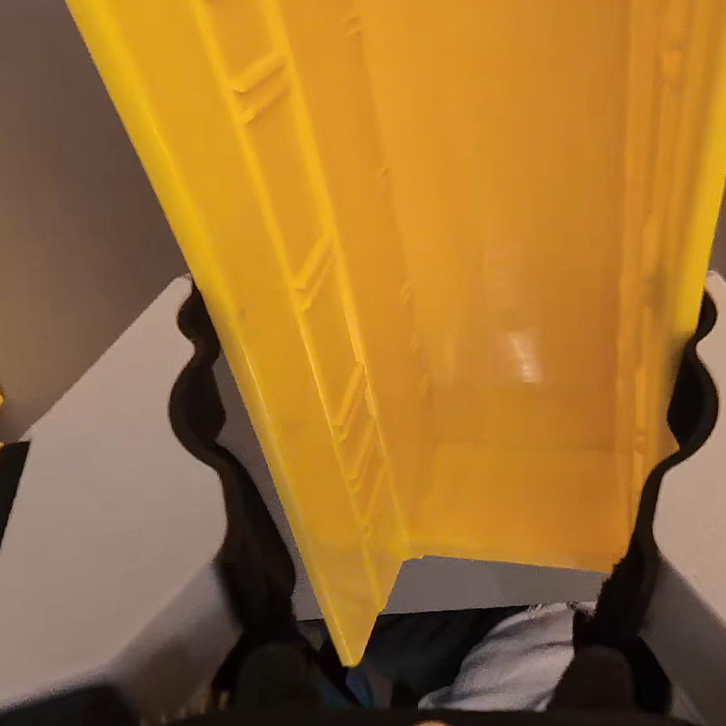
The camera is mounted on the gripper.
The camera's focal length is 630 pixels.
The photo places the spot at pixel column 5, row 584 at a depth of eight centimetres.
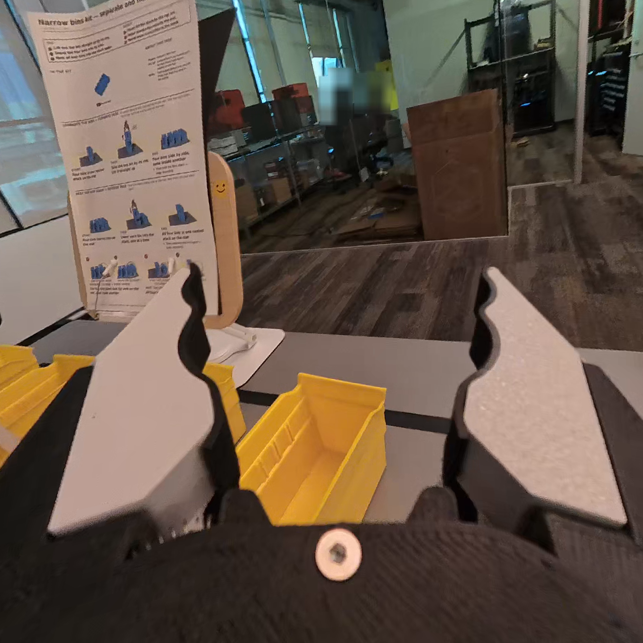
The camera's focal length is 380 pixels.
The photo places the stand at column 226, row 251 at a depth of fifty centimetres.
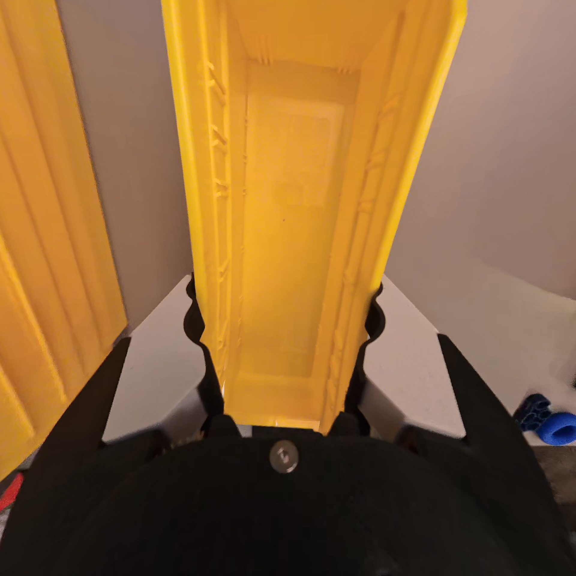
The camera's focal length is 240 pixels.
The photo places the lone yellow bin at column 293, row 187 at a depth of nineteen centimetres.
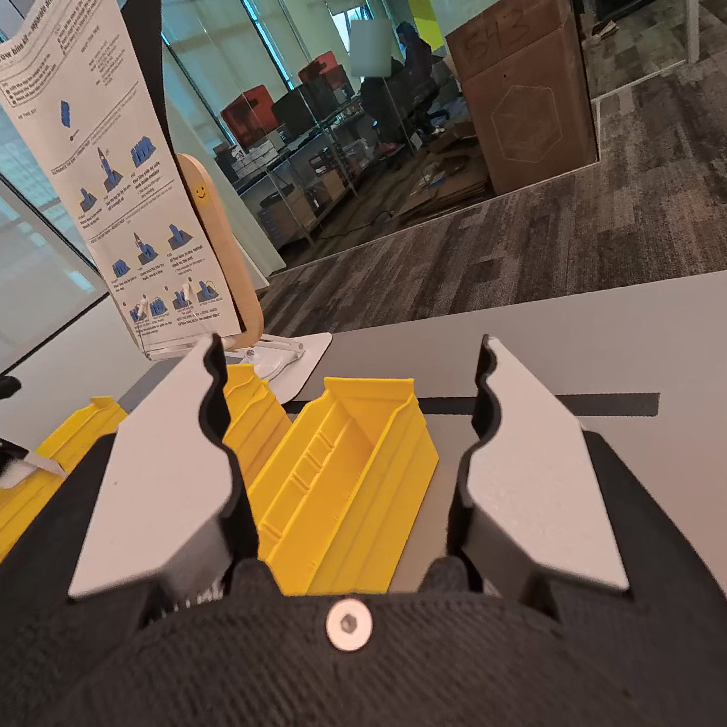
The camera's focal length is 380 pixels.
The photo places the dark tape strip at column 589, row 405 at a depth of thirty-four centimetres.
